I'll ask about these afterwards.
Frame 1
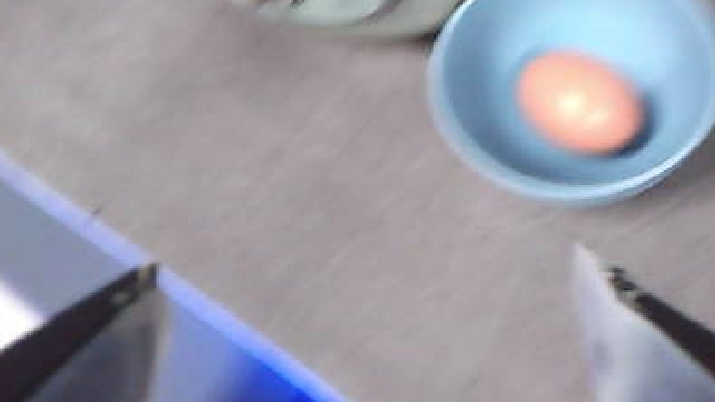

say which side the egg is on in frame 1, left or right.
Right
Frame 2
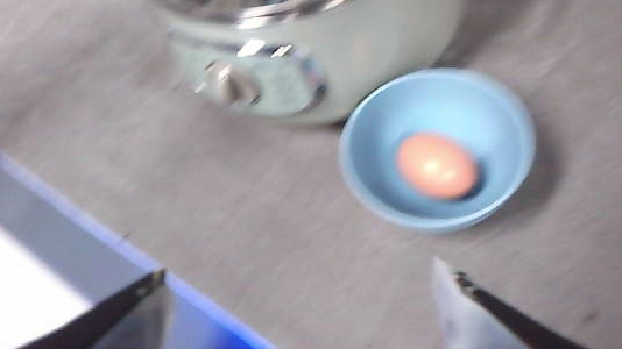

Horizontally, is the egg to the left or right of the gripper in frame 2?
Right
